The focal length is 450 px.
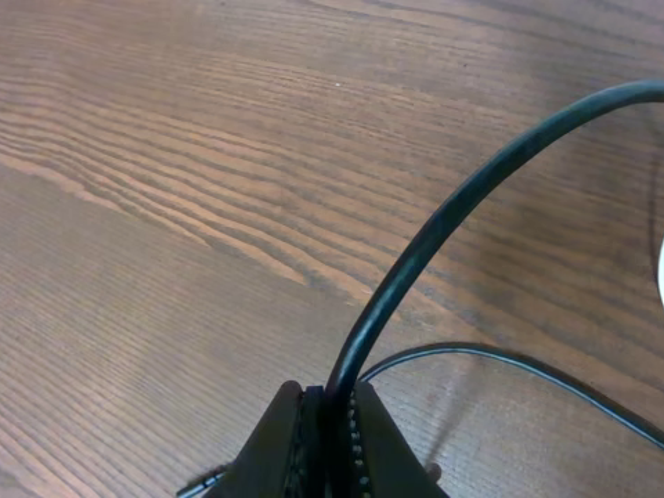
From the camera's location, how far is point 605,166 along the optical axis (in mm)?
246

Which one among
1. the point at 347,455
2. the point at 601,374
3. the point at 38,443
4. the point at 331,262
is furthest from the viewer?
the point at 38,443

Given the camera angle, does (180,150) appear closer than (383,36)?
No

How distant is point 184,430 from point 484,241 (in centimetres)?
21.0

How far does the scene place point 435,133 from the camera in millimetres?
278

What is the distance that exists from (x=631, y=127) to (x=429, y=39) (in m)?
0.134

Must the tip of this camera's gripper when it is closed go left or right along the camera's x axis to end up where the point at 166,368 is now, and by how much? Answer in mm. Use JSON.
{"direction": "left", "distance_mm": 104}

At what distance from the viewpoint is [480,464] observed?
22.4cm

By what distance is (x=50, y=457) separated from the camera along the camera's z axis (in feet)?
0.950

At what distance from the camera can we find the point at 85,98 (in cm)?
37.2

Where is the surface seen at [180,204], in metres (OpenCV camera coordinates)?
(-0.107, -0.032, 0.316)

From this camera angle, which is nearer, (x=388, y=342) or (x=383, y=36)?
(x=388, y=342)

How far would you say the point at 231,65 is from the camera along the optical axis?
338 millimetres

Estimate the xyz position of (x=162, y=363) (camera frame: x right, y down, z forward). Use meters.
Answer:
(-0.109, 0.073, 0.286)

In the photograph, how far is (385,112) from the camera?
0.292 metres

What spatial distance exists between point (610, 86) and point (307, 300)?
21.5cm

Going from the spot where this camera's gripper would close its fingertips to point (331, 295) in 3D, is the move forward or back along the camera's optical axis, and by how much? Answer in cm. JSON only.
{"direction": "forward", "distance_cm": 17.3}

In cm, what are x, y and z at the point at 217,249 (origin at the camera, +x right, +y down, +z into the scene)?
(-7.6, 0.0, 29.7)

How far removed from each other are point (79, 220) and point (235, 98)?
150 millimetres

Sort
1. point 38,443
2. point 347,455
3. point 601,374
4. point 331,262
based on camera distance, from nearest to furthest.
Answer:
1. point 347,455
2. point 601,374
3. point 331,262
4. point 38,443

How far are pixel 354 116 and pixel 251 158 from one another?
0.076 meters

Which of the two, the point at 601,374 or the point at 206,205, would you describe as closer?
the point at 601,374

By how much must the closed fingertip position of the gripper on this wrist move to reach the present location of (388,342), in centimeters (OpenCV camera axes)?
(3.3, 1.8, 15.6)

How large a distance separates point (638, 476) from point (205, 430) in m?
0.225

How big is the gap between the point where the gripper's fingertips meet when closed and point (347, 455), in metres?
0.021

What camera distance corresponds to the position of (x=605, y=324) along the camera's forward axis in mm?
226

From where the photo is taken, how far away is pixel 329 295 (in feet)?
0.880
